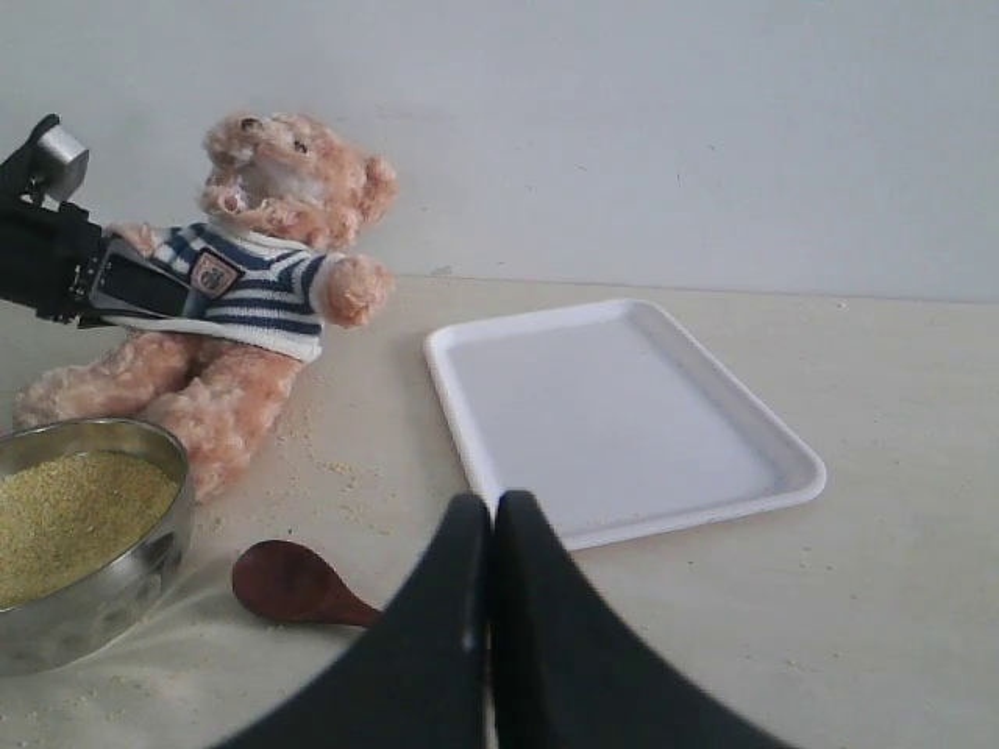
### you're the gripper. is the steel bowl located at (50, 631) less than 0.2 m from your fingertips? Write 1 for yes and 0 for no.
0

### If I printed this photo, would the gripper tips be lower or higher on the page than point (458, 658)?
higher

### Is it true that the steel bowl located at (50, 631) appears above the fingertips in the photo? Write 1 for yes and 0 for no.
0

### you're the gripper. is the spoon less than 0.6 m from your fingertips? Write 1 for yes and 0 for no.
1

